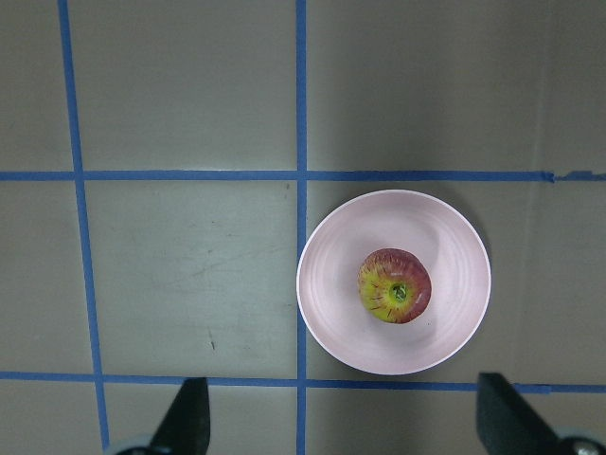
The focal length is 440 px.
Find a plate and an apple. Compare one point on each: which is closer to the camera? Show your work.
Plate: pixel (331, 314), depth ≈ 48.3 cm
Apple: pixel (395, 287), depth ≈ 40.6 cm
Comparison: 40.6 < 48.3
Closer to the camera: apple
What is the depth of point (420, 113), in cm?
44.4
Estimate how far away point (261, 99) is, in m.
0.449
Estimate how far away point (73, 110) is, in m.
0.459
